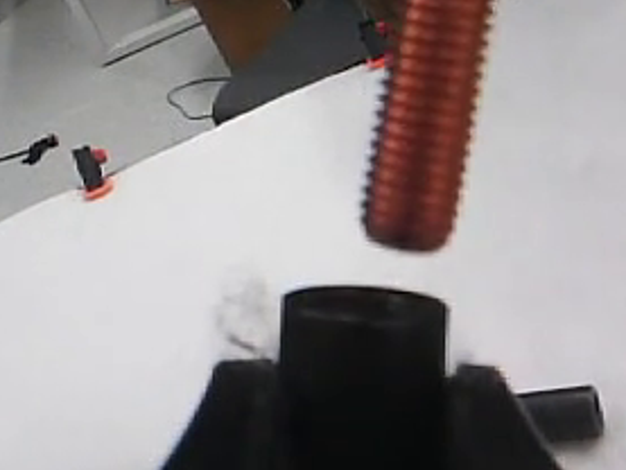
* **point column 200, row 324 distance from lens (centimeters):** 54
* **point column 105, row 401 z-depth (centimeters):** 52
* **farther from viewpoint point column 285, row 138 vs point column 586, row 303:** point column 285, row 138
